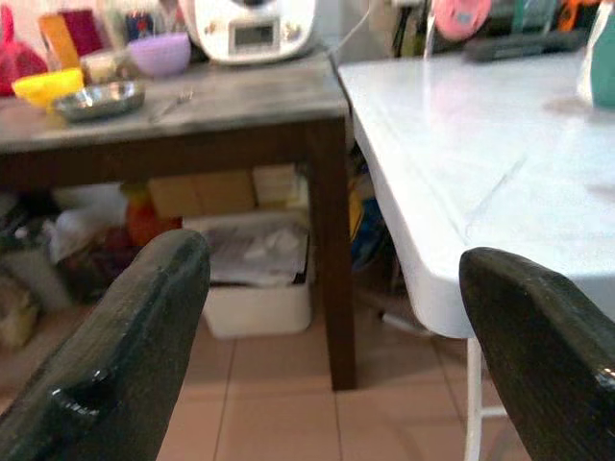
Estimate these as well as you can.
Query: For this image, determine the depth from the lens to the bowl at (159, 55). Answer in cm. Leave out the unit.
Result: 85.4
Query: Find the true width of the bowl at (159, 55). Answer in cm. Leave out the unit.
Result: 12.9
